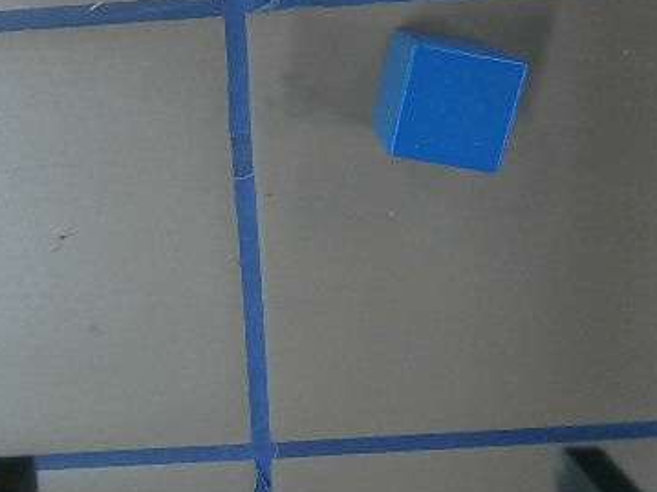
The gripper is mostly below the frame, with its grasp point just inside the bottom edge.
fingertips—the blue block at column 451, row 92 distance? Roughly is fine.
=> 23 cm
